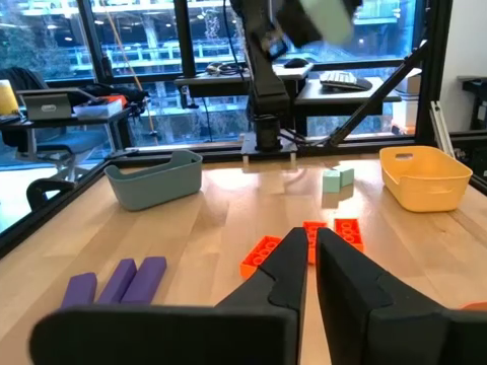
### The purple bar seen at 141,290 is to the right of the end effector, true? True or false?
False

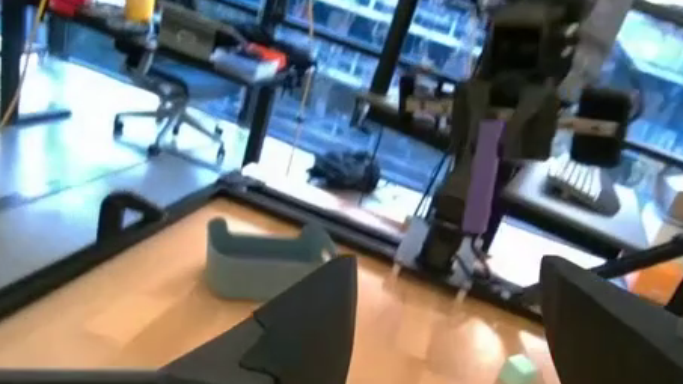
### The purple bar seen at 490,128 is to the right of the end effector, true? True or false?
True

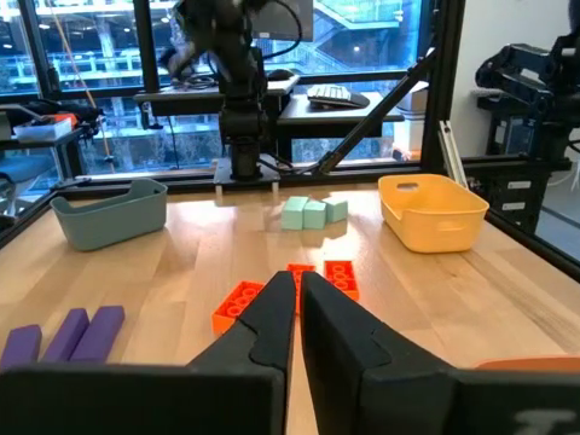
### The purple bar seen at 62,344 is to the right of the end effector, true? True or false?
False

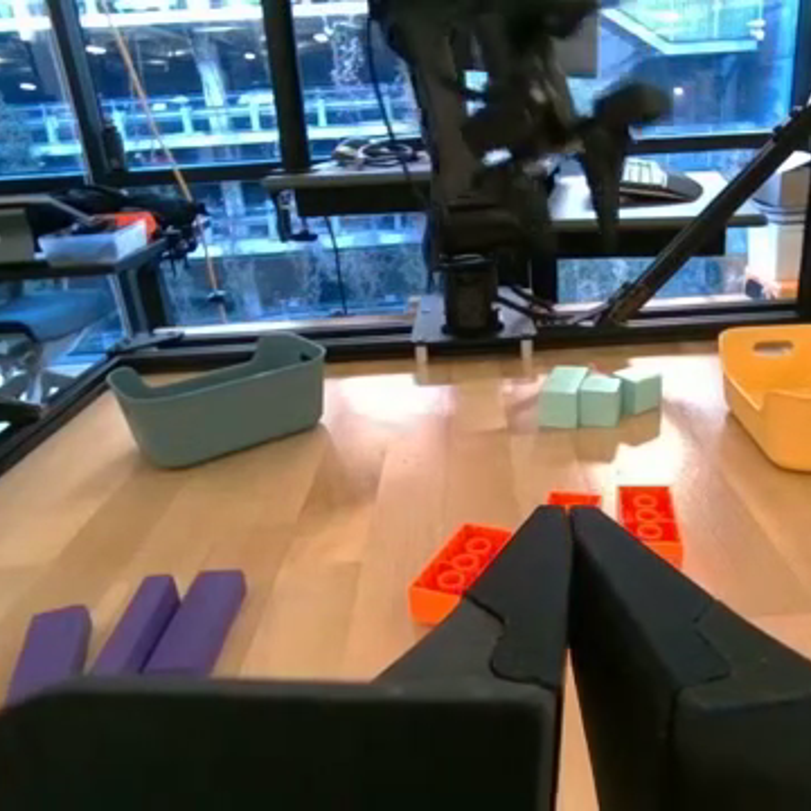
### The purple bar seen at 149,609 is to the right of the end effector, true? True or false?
False

